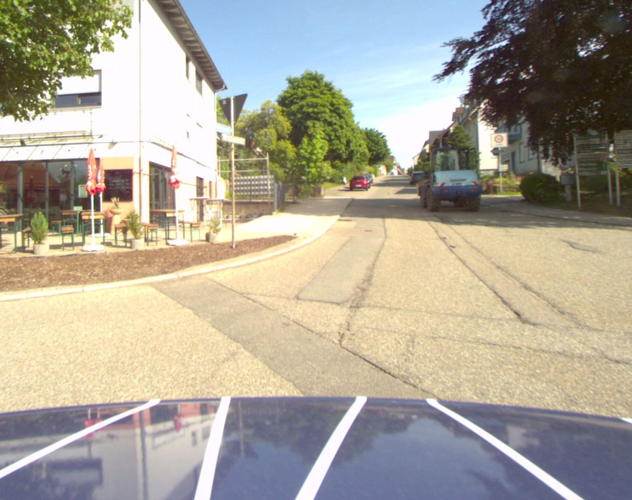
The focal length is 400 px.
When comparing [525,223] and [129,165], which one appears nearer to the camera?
[129,165]

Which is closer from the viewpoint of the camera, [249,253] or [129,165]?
[249,253]

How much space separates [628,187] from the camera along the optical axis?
749 inches

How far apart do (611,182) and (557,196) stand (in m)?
2.13

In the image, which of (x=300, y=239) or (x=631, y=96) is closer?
(x=300, y=239)

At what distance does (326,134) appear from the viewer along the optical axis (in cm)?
3502

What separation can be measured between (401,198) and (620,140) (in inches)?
376

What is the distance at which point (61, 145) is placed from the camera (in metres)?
11.3

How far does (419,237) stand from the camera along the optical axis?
11057 mm

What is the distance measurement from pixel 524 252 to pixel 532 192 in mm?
12232

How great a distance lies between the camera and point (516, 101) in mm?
19160

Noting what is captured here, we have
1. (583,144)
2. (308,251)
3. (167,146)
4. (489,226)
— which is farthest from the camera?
(583,144)

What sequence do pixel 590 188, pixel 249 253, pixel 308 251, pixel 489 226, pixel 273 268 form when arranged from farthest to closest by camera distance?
pixel 590 188, pixel 489 226, pixel 308 251, pixel 249 253, pixel 273 268

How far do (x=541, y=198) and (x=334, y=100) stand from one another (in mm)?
20192

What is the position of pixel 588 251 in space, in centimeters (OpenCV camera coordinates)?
(513, -7, 941)

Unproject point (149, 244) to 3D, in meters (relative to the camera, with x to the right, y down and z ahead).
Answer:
(-4.40, -0.10, 9.86)

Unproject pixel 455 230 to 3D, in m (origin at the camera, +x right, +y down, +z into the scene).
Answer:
(3.59, -0.61, 12.19)

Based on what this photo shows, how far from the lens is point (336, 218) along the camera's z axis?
49.7ft

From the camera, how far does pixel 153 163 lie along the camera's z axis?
13045 mm

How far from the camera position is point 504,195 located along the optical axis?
23.3m

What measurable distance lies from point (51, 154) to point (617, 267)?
14.1 metres

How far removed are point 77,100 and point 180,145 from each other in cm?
545

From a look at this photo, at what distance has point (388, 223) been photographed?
13716 millimetres
